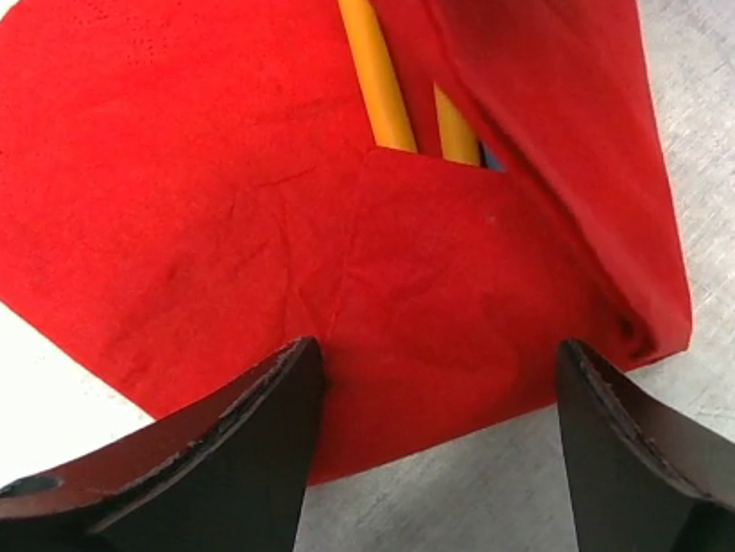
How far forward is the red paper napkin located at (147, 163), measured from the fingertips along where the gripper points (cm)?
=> 3.9 centimeters
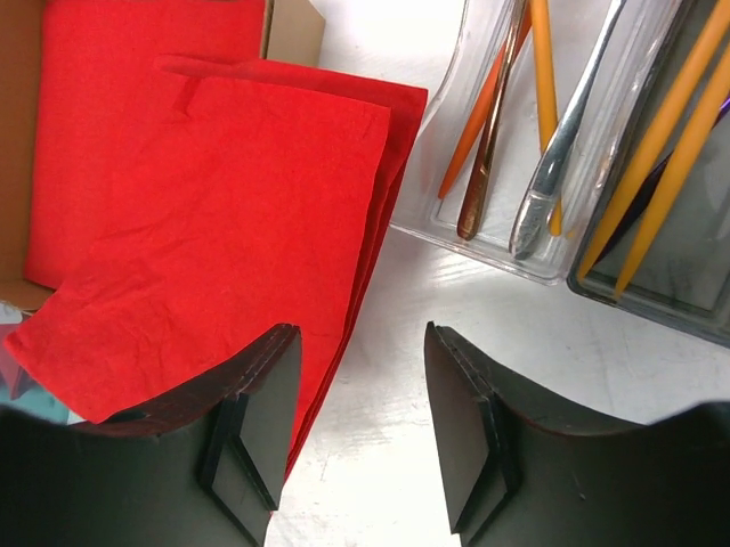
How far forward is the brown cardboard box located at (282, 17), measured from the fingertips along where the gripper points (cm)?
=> 16.6 centimeters
